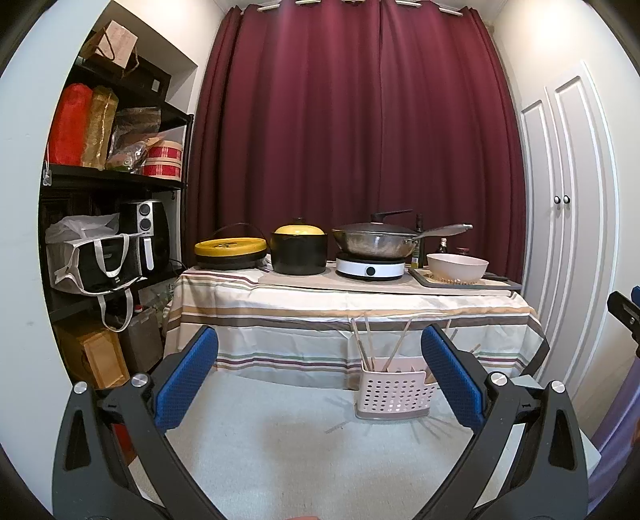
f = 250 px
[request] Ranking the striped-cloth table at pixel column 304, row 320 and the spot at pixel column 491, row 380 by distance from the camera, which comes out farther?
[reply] The striped-cloth table at pixel column 304, row 320, it's more distant.
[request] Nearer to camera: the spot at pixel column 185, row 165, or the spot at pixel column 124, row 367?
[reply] The spot at pixel column 124, row 367 is nearer.
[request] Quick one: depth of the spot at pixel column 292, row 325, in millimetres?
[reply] 698 mm.
